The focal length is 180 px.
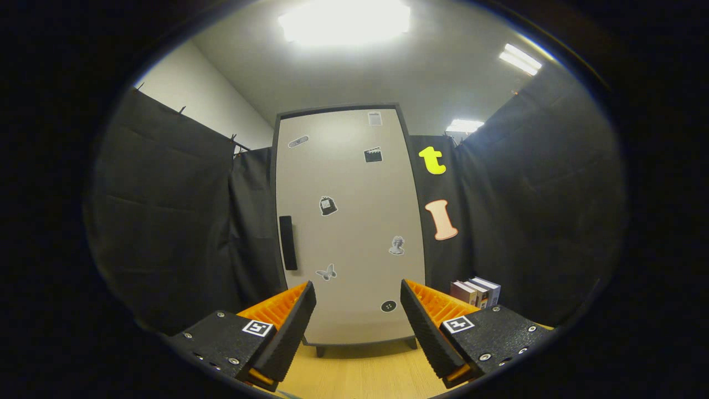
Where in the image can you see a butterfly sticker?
[325,274]

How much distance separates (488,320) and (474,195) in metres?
1.646

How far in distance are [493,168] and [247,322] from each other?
1685mm

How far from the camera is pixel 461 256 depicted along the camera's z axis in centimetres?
125.7

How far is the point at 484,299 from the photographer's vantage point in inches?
18.48

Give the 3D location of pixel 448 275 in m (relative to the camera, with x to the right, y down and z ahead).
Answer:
(0.694, 0.615, 1.201)

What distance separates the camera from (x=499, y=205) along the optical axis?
1.094 metres

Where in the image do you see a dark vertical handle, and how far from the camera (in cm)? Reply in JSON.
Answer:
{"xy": [287, 243], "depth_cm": 41.6}

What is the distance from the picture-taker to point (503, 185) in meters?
1.063

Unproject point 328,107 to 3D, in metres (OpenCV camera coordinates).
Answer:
(-0.097, -0.358, 0.485)

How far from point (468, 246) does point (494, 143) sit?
41.06 inches

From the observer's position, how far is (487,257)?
1100mm

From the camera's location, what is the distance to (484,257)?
1.121 meters

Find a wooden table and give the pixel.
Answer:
(360,373)

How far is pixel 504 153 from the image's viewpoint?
1020 mm

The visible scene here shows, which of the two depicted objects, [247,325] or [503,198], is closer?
[247,325]

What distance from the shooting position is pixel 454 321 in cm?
6.8

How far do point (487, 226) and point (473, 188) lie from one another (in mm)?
442

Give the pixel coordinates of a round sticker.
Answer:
[388, 306]
